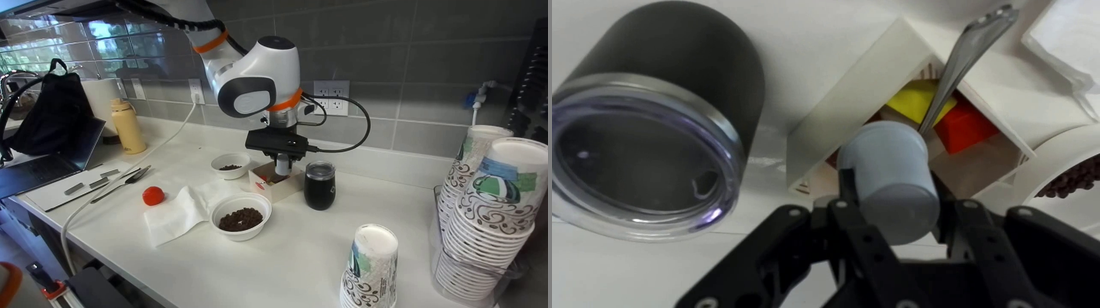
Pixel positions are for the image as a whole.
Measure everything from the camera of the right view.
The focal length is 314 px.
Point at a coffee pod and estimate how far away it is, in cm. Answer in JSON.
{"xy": [889, 167], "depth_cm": 14.6}
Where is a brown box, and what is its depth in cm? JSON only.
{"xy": [850, 102], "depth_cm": 21.4}
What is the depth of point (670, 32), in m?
0.153
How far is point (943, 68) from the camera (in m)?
0.163
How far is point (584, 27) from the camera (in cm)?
19.9
